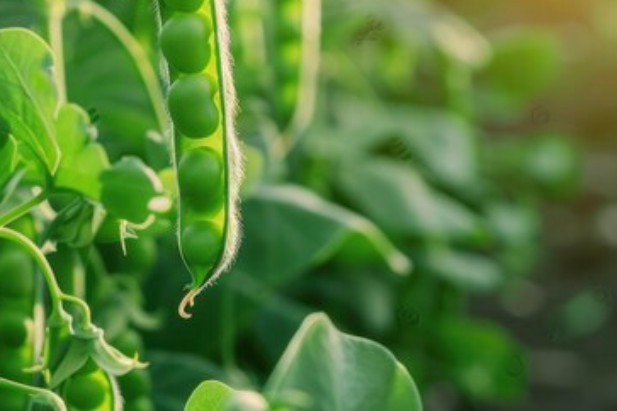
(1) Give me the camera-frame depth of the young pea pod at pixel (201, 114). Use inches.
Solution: Maybe 14.0 in.
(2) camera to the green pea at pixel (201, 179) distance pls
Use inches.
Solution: That's 14.1 in.
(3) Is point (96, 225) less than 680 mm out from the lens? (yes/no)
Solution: yes
